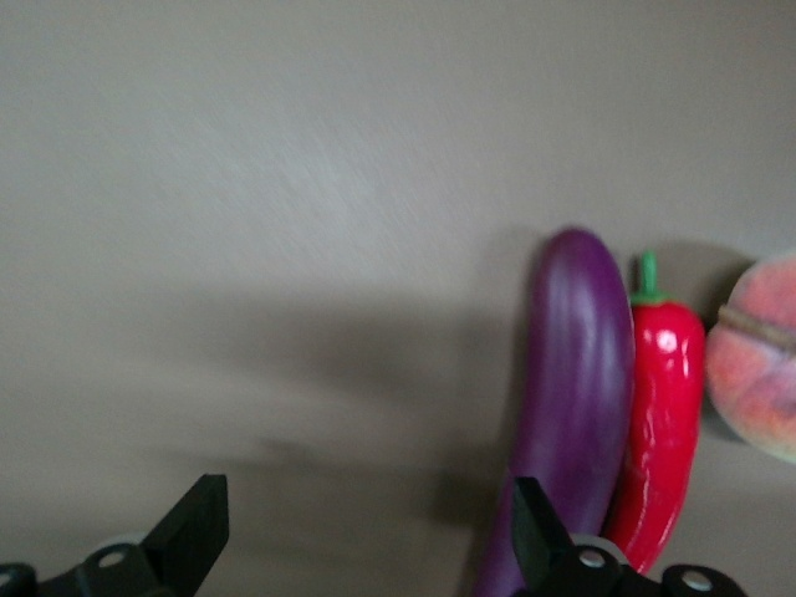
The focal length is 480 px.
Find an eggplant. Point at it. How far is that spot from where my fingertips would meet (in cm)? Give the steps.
Where the fingertips would meet: at (371, 486), depth ~ 16.4 cm
Eggplant: at (573, 425), depth ~ 17.7 cm
Forward = object depth - fingertip depth = 17.7 - 16.4 = 1.3 cm
Right of the fingertips ~ 7.4 cm
Down from the fingertips ~ -1.7 cm
Straight-line distance = sqrt(forward**2 + right**2 + down**2) = sqrt(1.3**2 + 7.4**2 + (-1.7)**2) = 7.7 cm
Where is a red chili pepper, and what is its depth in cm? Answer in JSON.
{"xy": [669, 335], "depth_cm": 18.5}
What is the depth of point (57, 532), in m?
0.199
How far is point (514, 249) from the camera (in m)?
0.203
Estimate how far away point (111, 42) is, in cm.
18.4
